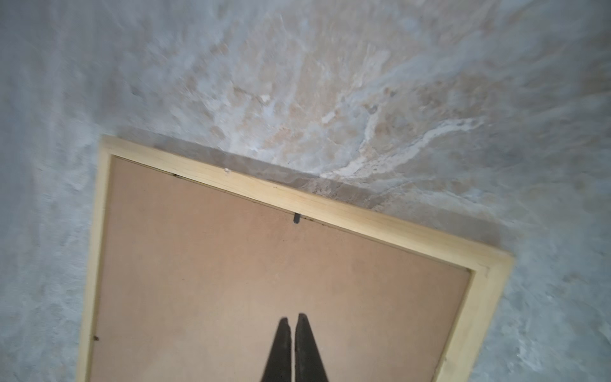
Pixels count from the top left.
A straight line from the spot at pixel (368, 263) to the board at (264, 271) would be 3.3 inches long.
A straight line from the spot at pixel (322, 61) to the spot at pixel (454, 282) would be 6.7 inches long.
A straight line from the spot at pixel (88, 334) to the spot at pixel (286, 55) would be 13.9 inches long.
A straight line from the spot at pixel (480, 223) to the spot at pixel (353, 170) would be 3.4 inches long.
In this image, the depth of the board at (264, 271) is roughly 7.0 inches.
In the comparison between the spot at pixel (368, 263) and the spot at pixel (88, 334), the closer to the camera is the spot at pixel (368, 263).
The photo places the spot at pixel (322, 61) at a depth of 6.3 inches.
Of the spot at pixel (286, 55) and the spot at pixel (454, 282), the one sitting further away is the spot at pixel (286, 55).
